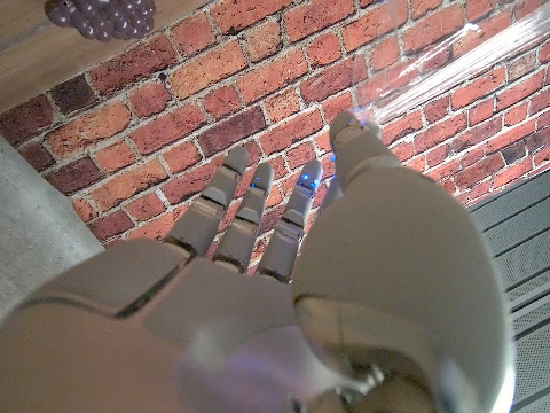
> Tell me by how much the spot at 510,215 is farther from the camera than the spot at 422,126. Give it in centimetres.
86
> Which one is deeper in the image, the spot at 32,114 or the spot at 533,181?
spot at 533,181
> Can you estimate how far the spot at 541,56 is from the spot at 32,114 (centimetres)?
139
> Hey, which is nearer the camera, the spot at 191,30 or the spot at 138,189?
spot at 191,30
